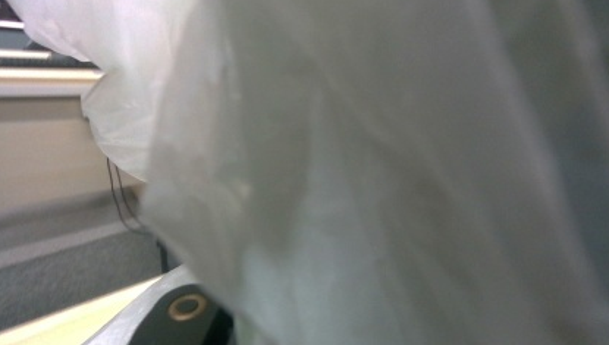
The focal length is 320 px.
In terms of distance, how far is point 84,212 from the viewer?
1.632m

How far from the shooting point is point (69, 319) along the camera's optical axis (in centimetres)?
41.4

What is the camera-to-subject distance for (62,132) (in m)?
1.239

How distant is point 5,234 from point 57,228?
0.192 meters

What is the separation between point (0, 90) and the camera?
1.078 metres

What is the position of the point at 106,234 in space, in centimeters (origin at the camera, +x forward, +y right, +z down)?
(155.7, -97.6, 30.4)

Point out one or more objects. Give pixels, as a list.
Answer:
- bag (374, 179)

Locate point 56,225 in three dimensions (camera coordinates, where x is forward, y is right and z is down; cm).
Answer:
(153.5, -120.8, 25.7)

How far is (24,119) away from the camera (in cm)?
115.0

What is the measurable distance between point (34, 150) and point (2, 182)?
16.0cm

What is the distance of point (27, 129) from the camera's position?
1166 millimetres

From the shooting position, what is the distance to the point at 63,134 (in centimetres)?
124.3

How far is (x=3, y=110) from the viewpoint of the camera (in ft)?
3.627
